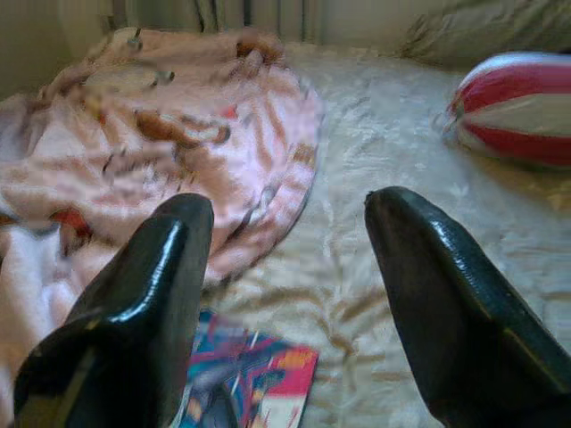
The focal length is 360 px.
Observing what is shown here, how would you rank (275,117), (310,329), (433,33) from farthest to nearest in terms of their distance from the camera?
(433,33) > (275,117) > (310,329)

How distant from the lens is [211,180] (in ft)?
1.926

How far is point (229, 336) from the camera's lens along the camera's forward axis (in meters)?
0.402

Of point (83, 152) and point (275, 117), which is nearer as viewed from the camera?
point (83, 152)

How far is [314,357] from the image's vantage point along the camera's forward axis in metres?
0.384

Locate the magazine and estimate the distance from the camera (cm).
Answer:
(251, 383), 36.1 cm

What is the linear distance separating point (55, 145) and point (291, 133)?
1.419 feet

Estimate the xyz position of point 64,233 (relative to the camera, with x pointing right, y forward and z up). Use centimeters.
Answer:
(-28.0, 46.3, -3.1)

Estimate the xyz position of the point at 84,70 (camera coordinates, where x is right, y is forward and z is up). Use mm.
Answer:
(-498, 906, 349)

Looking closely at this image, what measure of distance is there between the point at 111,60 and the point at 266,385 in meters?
0.940

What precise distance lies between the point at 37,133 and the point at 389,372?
709 mm

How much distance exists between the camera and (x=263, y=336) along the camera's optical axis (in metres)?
0.403

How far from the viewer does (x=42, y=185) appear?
511mm

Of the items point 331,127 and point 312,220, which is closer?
point 312,220

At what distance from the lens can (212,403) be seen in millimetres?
344

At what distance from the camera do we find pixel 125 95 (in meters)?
0.826

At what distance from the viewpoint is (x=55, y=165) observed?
56.5 cm

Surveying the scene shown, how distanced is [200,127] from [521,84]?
0.617m
